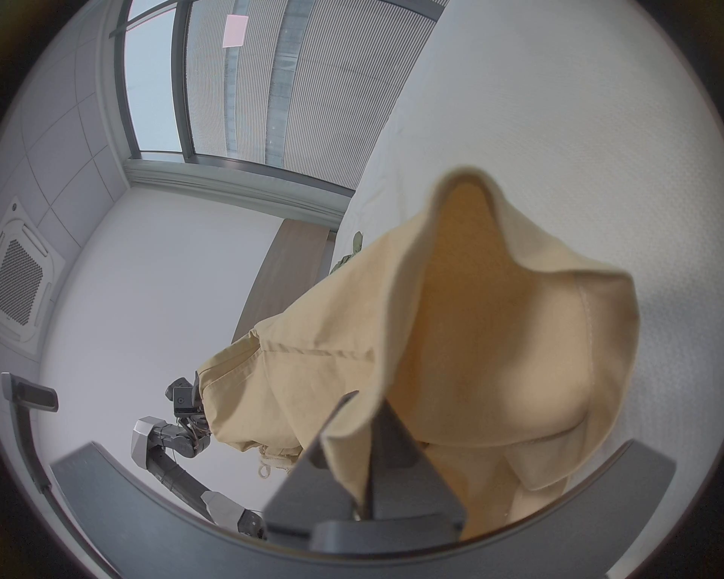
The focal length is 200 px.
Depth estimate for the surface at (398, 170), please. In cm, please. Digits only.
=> 34.9
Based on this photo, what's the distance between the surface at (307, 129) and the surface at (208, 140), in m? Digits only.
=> 0.938
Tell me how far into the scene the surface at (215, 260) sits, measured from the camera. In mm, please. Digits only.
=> 1204
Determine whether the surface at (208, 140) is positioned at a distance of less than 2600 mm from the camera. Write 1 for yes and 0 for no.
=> 1
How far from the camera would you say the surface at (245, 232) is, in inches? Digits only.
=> 54.6
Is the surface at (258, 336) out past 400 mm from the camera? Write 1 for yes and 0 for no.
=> 0
